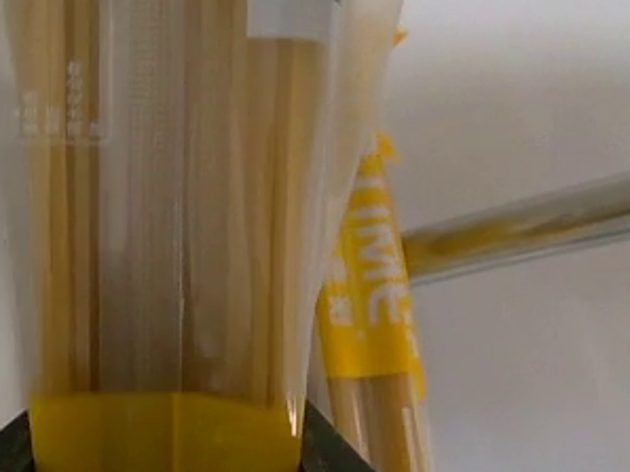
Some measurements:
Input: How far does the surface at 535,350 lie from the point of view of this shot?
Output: 407 mm
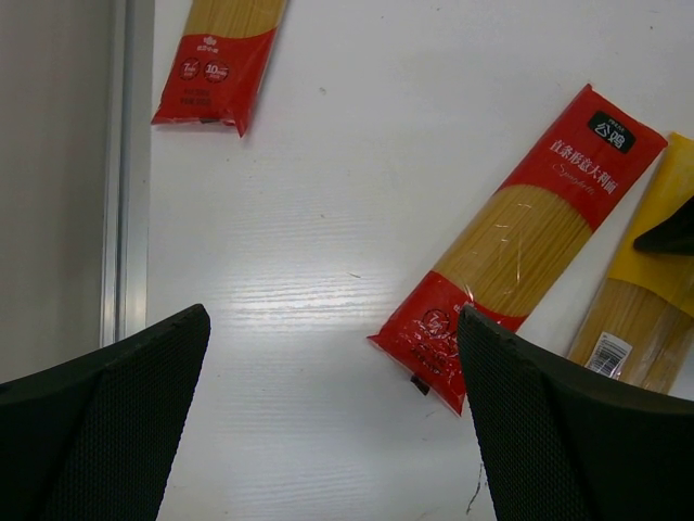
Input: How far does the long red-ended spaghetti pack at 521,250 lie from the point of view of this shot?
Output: 333 mm
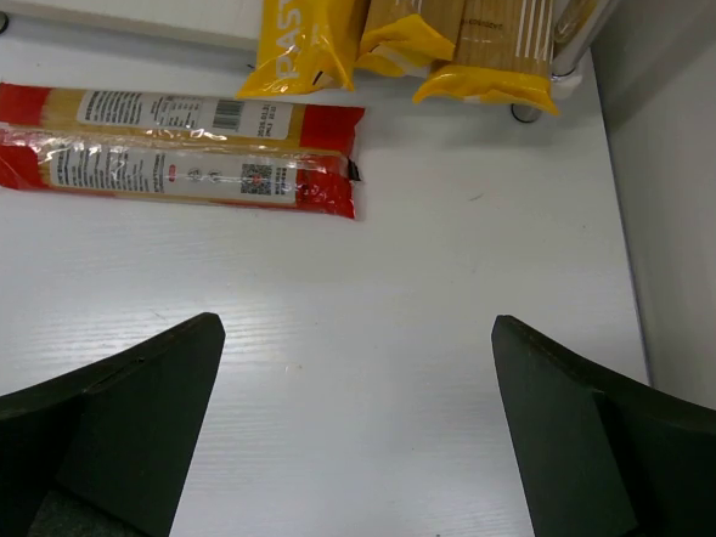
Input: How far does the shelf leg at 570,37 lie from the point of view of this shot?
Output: 284 mm
